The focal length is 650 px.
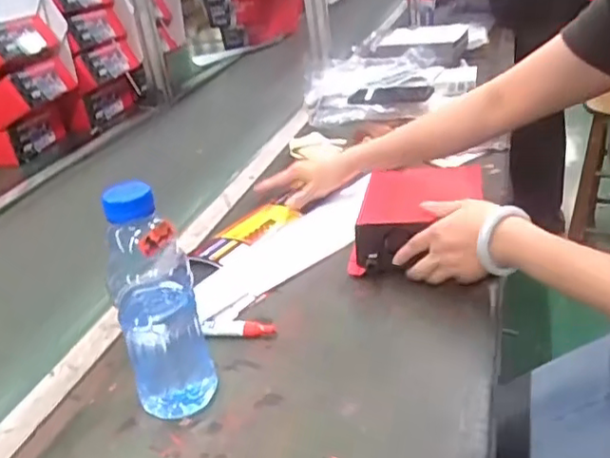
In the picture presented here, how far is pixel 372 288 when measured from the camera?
72.1cm

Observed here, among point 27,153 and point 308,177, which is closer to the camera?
point 308,177

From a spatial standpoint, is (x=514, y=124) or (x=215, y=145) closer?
(x=514, y=124)

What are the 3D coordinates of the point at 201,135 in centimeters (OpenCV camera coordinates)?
(-23.1, -21.0, 145.2)

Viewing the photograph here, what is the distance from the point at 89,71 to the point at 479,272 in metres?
0.935

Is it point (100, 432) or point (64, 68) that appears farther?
point (64, 68)

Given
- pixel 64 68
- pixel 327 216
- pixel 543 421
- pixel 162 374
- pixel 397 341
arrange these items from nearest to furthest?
pixel 162 374
pixel 397 341
pixel 543 421
pixel 327 216
pixel 64 68

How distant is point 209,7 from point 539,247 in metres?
1.338

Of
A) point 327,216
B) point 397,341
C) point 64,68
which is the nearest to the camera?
point 397,341

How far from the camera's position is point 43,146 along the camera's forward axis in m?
1.258

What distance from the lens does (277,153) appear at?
3.626ft

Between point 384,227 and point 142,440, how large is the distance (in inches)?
12.92

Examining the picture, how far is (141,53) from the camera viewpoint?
53.44 inches

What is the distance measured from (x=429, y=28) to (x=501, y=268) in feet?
4.112

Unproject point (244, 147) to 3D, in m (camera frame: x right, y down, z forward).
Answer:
(-0.122, -0.164, 1.308)

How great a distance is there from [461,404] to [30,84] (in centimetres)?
95.6

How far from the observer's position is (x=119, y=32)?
129.8 cm

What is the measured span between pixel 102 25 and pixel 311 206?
64.4 centimetres

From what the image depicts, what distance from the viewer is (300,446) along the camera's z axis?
1.719 ft

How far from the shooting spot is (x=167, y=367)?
1.827 feet

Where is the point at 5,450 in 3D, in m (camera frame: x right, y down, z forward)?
(-0.261, 0.193, 0.563)

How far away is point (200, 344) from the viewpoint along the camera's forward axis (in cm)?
57.8

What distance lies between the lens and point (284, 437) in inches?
21.13
